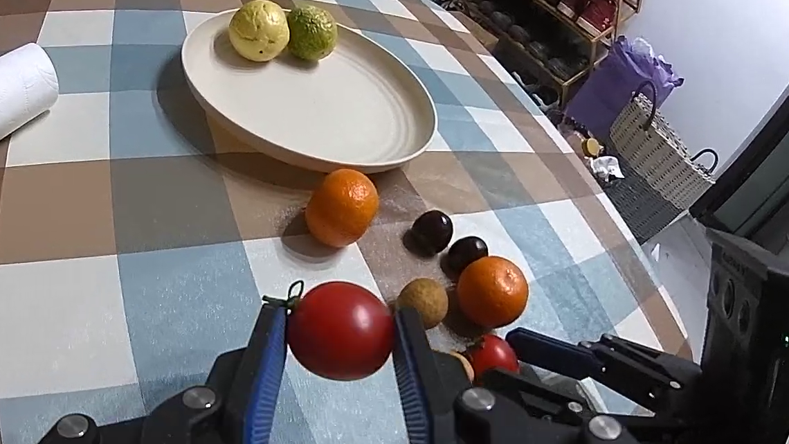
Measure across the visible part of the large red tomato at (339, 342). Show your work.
Actual span ≈ 2.8 cm
Opposite edges: (335, 380), (347, 282)
Span in the image = √((347 − 335)² + (380 − 282)²) = 99 px
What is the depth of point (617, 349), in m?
0.208
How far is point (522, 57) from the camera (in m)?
1.565
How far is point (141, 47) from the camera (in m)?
0.294
